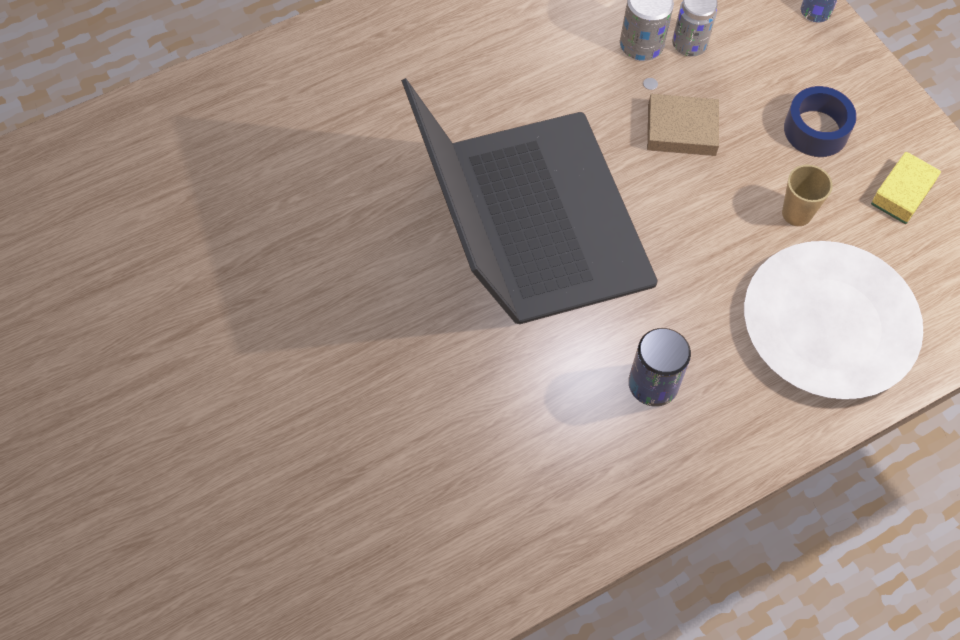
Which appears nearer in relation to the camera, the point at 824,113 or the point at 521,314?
the point at 521,314

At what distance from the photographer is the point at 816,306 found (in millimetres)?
2078

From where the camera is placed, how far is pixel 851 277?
82.68 inches

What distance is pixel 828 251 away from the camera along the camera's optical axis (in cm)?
210.8

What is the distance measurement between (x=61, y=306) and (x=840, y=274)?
116.1 centimetres

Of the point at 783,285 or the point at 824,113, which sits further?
the point at 824,113

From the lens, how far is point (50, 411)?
1.96 m

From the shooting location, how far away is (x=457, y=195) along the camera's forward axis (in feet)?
6.51

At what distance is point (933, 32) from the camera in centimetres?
338.9

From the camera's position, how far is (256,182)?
2.15 m

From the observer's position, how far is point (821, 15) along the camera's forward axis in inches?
91.32

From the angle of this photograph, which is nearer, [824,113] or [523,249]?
[523,249]

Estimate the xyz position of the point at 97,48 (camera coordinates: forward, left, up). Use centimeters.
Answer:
(328.0, 90.2, 64.0)

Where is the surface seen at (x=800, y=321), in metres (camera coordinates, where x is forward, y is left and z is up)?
(2.065, -0.476, -0.002)

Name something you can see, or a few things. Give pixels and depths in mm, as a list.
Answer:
- laptop [538, 214]: 2129 mm
- cup [805, 194]: 2149 mm

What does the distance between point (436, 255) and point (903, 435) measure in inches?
49.90

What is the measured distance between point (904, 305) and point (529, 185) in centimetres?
59.1

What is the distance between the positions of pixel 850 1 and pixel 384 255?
183.0cm
